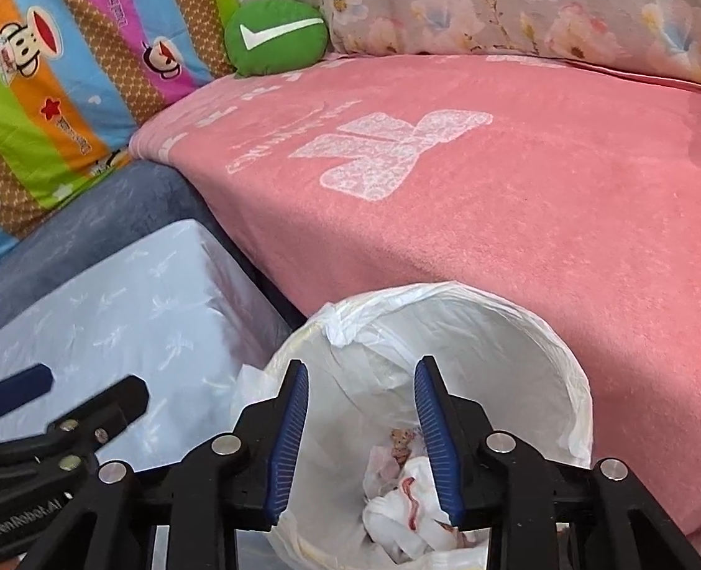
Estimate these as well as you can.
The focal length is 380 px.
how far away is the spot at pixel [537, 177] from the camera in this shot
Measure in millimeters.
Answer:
379
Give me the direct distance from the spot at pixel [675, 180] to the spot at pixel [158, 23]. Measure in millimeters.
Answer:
1313
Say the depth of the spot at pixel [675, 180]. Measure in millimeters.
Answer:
312
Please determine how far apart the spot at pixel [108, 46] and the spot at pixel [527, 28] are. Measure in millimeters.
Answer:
1116
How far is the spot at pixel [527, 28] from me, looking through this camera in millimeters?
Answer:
659
